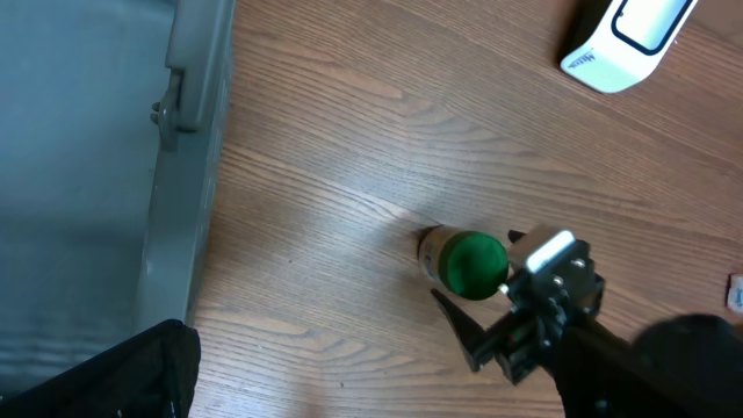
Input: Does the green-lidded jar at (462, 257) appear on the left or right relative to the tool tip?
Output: The green-lidded jar at (462, 257)? right.
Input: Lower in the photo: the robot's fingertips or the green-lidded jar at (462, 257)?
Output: In the photo, the robot's fingertips appear lower than the green-lidded jar at (462, 257).
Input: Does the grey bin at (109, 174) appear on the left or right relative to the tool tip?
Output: The grey bin at (109, 174)? left.
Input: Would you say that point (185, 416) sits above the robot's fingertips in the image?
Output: No.
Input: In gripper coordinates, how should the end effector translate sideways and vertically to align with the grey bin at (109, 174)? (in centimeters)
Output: Shift 25.4 centimeters left and 5.5 centimeters down.
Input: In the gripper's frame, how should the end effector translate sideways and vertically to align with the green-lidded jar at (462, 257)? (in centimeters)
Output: You'd move 8.6 centimeters right and 12.8 centimeters down.
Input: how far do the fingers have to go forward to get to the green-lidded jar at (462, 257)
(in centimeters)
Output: Around 23.5 centimeters to go.
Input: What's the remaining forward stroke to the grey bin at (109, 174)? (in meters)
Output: I'd say 0.266 meters.
